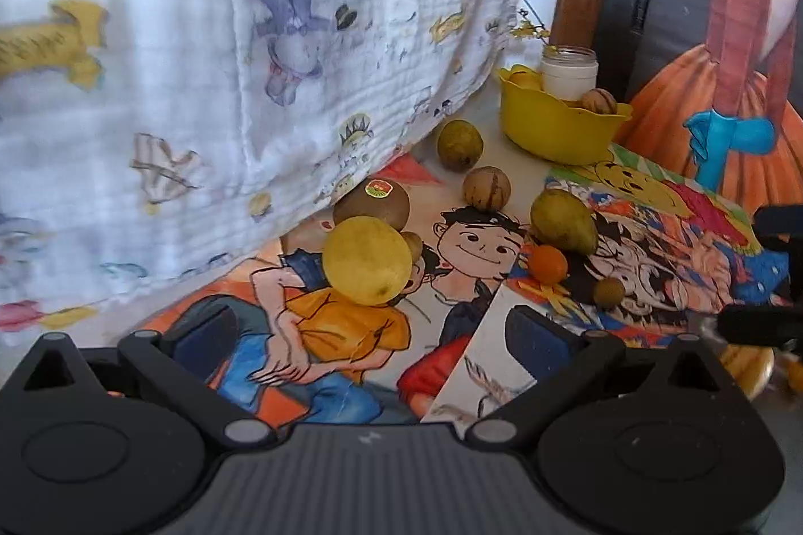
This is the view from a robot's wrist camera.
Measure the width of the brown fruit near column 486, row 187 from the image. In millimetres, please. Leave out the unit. 49
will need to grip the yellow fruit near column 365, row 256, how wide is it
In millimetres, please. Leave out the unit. 57
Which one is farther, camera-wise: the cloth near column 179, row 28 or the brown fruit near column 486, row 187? brown fruit
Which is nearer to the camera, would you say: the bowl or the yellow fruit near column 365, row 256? yellow fruit
